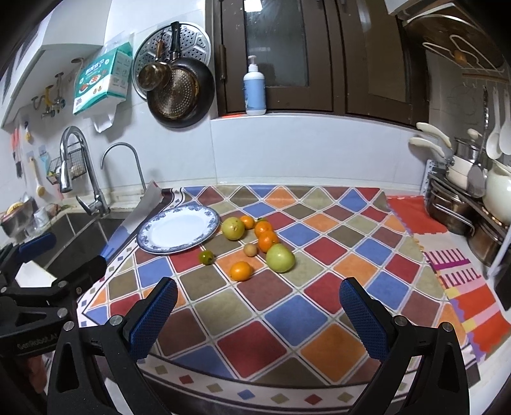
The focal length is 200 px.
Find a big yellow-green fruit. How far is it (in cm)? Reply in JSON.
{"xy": [233, 228], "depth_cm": 40.3}
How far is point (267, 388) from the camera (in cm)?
16.6
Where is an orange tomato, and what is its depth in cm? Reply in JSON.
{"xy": [240, 271], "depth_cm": 31.8}
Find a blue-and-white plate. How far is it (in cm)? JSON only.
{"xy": [176, 229], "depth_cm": 47.4}
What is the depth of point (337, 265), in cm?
34.3
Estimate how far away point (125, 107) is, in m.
0.497
